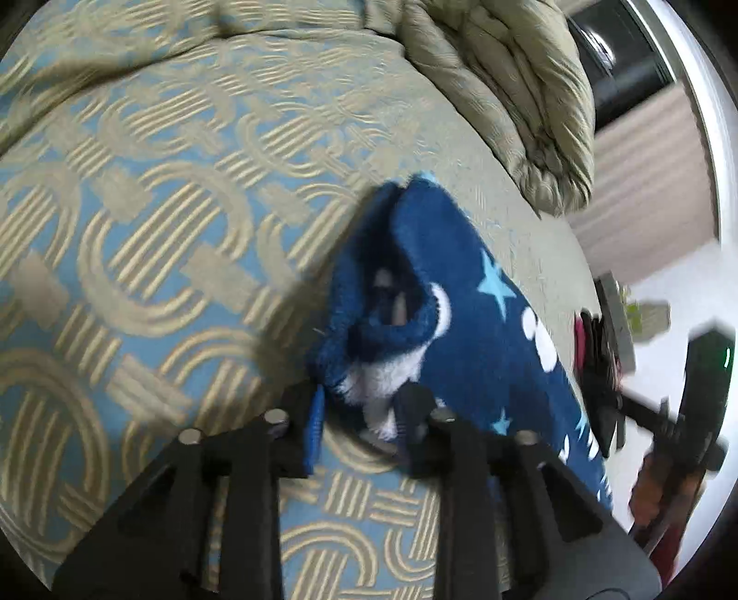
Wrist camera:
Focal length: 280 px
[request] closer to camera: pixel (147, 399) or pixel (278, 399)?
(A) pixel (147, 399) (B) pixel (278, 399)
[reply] (A)
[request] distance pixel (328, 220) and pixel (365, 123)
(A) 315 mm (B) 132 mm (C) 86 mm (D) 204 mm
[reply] (B)
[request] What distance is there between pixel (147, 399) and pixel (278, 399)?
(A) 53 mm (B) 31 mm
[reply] (A)
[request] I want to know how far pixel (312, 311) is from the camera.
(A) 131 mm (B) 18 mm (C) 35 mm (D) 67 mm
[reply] (A)
